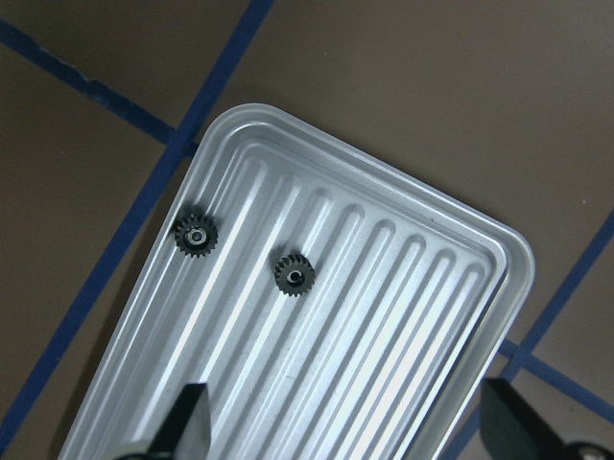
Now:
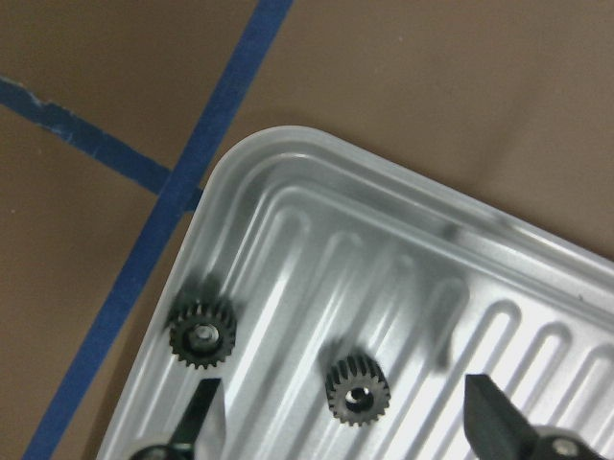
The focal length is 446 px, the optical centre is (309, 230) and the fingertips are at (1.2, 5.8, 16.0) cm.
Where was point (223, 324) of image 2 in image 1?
[210, 227]
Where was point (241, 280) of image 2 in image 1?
[220, 203]
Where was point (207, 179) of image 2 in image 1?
[201, 137]
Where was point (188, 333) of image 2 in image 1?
[187, 234]
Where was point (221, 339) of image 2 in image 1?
[208, 238]
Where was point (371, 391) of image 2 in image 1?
[303, 273]
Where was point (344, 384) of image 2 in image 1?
[287, 268]
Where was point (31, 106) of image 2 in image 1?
[80, 82]
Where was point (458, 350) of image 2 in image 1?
[358, 251]
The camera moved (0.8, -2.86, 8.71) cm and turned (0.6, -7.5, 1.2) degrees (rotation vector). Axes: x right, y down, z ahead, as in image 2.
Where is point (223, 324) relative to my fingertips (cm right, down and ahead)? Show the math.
In image 1: (210, 227)
Lens distortion: small
Without the rotation = (210, 227) rotated by (-0.6, 7.5, -1.2) degrees = (270, 233)
Disparity in y = 233 − 324 = -91 px
Pixels from centre = 233 − 230 = 3 px
Depth = (focal length × move down − pixels from centre × move ahead) / disparity = (446 × (-2.86) − 3 × 8.71) / (-91) = (-1275.56 − 26.13) / (-91) = -1301.69 / (-91) = 14.3 cm
Right of the camera = (x − centre x) × depth / focal length = (223 − 309) × 14.3 / 446 = -2.8 cm
Down from the camera = (y − centre y) × depth / focal length = (324 − 230) × 14.3 / 446 = 3.0 cm
From the fingertips = (right, down, depth) − fingertips = (-2.8, 3.0, 14.3) − (1.2, 5.8, 16.0) = (-4.0, -2.8, -1.7) cm
Between the fingers? no
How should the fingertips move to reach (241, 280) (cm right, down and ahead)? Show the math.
In image 1: (220, 203)
Lens distortion: small
Without the rotation = (220, 203) rotated by (-0.6, 7.5, -1.2) degrees = (279, 209)
Disparity in y = 209 − 280 = -71 px
Pixels from centre = 209 − 230 = -21 px
Depth = (focal length × move down − pixels from centre × move ahead) / disparity = (446 × (-2.86) − (-21) × 8.71) / (-71) = (-1275.56 − (-182.91)) / (-71) = -1092.65 / (-71) = 15.4 cm
Right of the camera = (x − centre x) × depth / focal length = (241 − 309) × 15.4 / 446 = -2.3 cm
Down from the camera = (y − centre y) × depth / focal length = (280 − 230) × 15.4 / 446 = 1.7 cm
From the fingertips = (right, down, depth) − fingertips = (-2.3, 1.7, 15.4) − (1.2, 5.8, 16.0) = (-3.5, -4.1, -0.6) cm
Between the fingers? no
